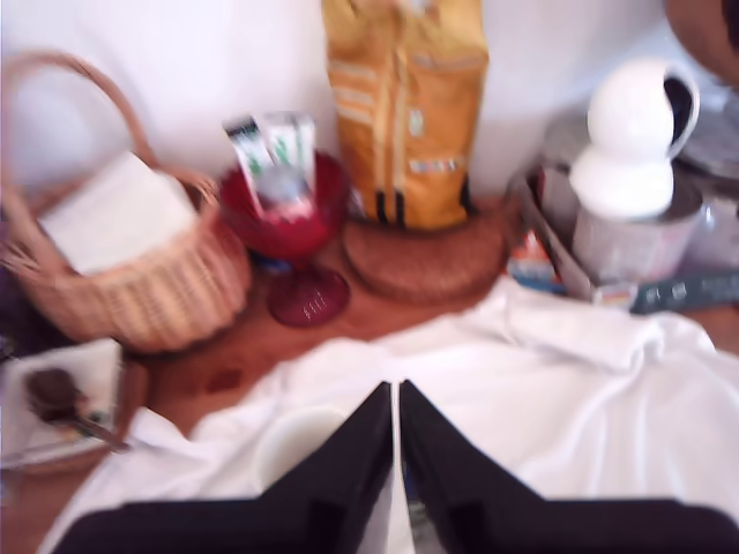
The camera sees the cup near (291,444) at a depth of 40 centimetres.
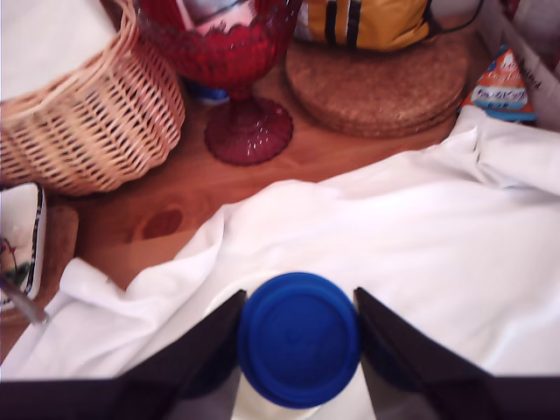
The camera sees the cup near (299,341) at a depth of 11 centimetres.
